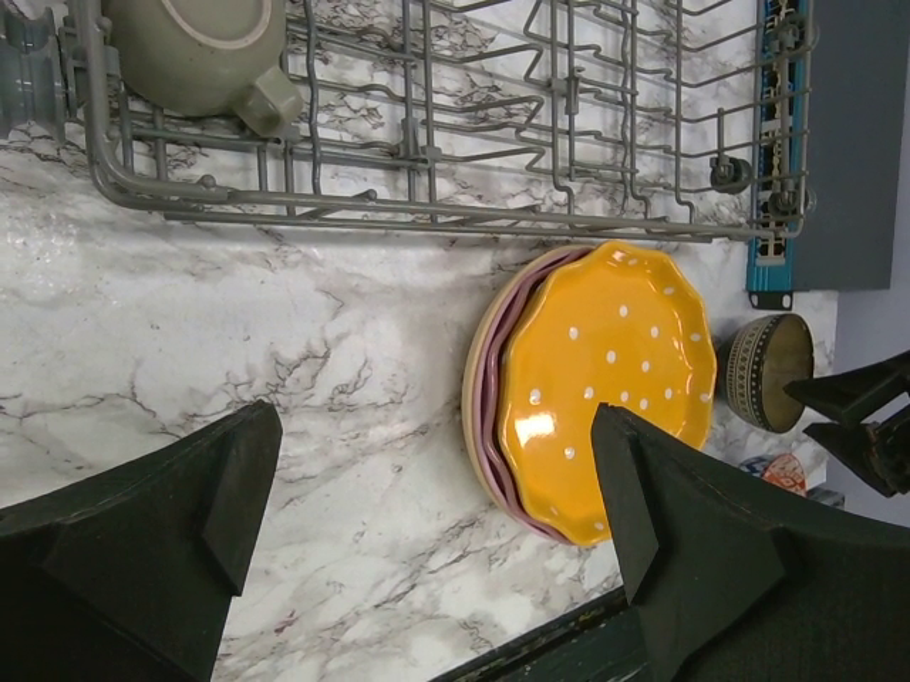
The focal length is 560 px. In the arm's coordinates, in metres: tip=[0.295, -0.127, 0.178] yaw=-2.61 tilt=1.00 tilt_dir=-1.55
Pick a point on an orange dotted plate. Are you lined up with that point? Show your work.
Orange dotted plate: pixel (614, 333)
Where the gripper would land if it went straight down: (249, 372)
Gap right in the picture: about 0.223 m
Gap up in the picture: about 0.016 m
Picture right, in the arm's axes = (cos(yaw), sin(yaw)) = (cos(-2.61), sin(-2.61)) = (-0.862, -0.507)
Picture up, in the arm's axes = (-sin(yaw), cos(yaw)) = (0.507, -0.862)
Move = gap right * picture right + gap up * picture up = 0.223 * (-0.862, -0.507) + 0.016 * (0.507, -0.862) = (-0.184, -0.127) m
Target = tip + move = (0.295, -0.127) + (-0.184, -0.127) = (0.111, -0.254) m
Distance to move = sqrt((-0.184)^2 + (-0.127)^2) = 0.224 m
Lined up (within 0.02 m)? 0.224 >= 0.02, so no
